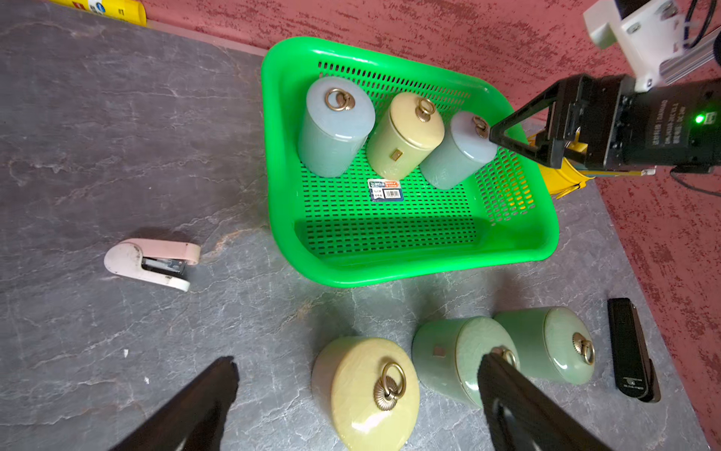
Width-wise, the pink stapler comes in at 3.5 cm.
